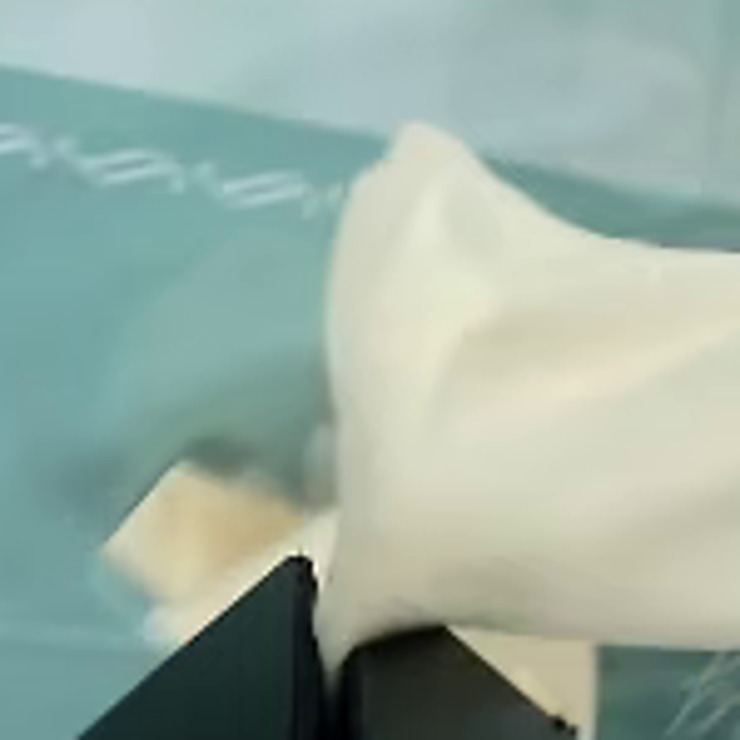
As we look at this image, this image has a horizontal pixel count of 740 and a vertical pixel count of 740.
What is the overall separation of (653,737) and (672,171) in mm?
162

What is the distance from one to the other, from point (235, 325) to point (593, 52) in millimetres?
128

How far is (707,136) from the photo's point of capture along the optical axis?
1.139 ft

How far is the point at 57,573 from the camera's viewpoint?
0.955 ft

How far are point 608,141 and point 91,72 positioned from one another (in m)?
0.142

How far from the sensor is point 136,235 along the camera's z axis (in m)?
0.301

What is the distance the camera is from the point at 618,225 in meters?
0.339

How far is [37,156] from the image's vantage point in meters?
0.296

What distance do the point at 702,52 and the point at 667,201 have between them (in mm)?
45

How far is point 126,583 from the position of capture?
11.64 inches

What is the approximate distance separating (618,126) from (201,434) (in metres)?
0.146

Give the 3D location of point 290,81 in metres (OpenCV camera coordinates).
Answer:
(-0.021, -0.075, 0.315)

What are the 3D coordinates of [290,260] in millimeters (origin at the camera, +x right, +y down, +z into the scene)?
(-21, -28, 311)

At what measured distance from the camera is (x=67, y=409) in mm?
293

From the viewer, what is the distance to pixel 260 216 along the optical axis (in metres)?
0.310

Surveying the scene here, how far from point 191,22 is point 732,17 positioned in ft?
0.513

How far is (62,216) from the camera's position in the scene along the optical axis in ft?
0.972

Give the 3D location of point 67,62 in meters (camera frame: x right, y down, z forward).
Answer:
(-0.076, -0.077, 0.300)
